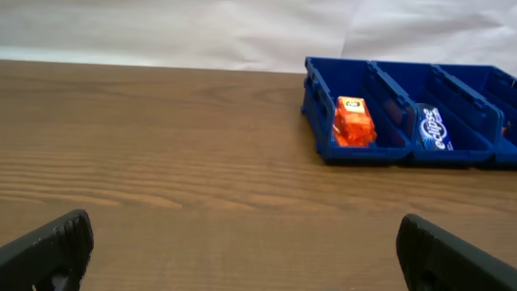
fingers to the tray at (323, 139) forward along the gripper's axis: 28 centimeters
remaining stroke from the jaw tips to the orange candies at (353, 121): 29 centimeters
the orange candies at (353, 121) lateral offset from jaws: right 13 centimeters
